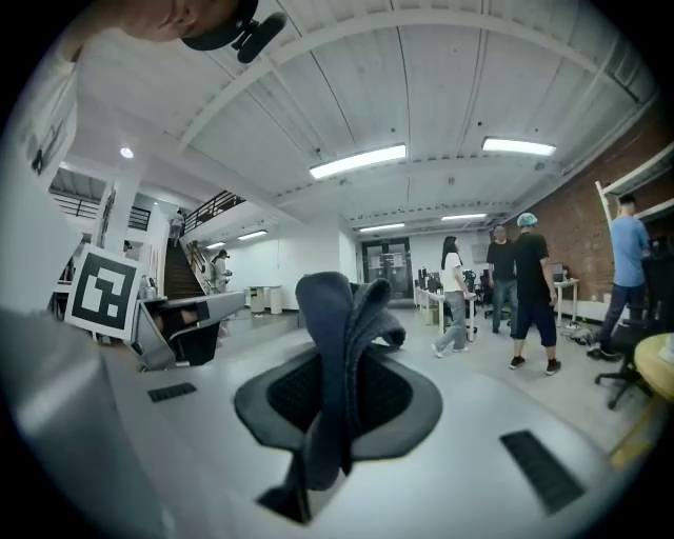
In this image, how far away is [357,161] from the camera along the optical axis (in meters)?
1.698

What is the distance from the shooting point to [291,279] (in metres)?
4.242

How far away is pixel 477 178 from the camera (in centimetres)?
234.3

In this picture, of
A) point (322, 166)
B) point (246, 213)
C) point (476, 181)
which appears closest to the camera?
point (322, 166)

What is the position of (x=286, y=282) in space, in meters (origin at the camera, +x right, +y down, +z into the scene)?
(-1.553, 0.530, 4.279)

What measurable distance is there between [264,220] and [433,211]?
4.731m

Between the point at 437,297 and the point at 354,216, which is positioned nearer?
the point at 437,297

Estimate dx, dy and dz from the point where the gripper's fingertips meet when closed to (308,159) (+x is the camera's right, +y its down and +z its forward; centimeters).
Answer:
(-51.4, -163.8, 201.6)

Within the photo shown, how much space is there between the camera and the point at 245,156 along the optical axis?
186.6 centimetres

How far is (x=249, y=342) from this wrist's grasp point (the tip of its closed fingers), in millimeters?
2961

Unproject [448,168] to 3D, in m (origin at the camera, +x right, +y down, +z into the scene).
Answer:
(1.630, -1.465, 1.957)

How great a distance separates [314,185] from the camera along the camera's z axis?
2.763 metres

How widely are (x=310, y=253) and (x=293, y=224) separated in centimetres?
107.3

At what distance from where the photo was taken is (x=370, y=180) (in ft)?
7.878

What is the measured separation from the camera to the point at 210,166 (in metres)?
1.741

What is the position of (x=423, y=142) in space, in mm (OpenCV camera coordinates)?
(1134, -1689, 1740)

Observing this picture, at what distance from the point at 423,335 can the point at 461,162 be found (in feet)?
10.126

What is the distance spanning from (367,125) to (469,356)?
329.1 centimetres

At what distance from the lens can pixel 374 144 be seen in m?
1.861

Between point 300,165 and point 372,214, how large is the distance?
252.2 centimetres

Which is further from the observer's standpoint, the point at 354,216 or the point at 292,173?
the point at 354,216

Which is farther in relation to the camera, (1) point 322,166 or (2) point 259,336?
(2) point 259,336

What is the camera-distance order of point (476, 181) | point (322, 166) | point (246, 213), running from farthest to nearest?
point (246, 213) > point (476, 181) > point (322, 166)

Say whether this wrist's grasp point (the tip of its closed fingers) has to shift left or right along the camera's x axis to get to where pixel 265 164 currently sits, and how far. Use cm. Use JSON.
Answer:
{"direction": "left", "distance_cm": 120.1}

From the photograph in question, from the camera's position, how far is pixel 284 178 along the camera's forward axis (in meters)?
2.524

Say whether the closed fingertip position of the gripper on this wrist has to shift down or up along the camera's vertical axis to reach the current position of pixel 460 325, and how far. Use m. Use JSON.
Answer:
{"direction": "down", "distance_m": 0.819}

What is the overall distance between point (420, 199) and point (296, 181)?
9.230 ft
